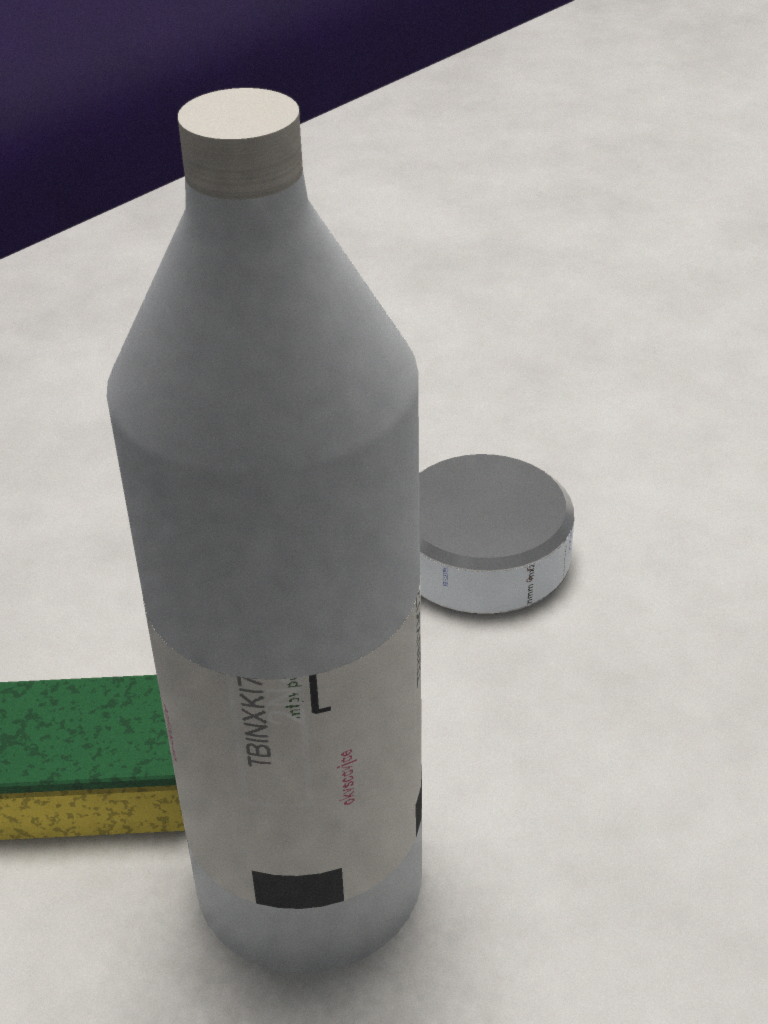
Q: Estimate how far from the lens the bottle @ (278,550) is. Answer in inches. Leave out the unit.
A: 15.0
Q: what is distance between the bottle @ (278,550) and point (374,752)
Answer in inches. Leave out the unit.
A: 3.9
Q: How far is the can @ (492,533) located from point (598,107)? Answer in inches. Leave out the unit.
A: 21.9
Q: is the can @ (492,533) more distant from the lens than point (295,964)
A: Yes.
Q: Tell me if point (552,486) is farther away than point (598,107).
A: No.
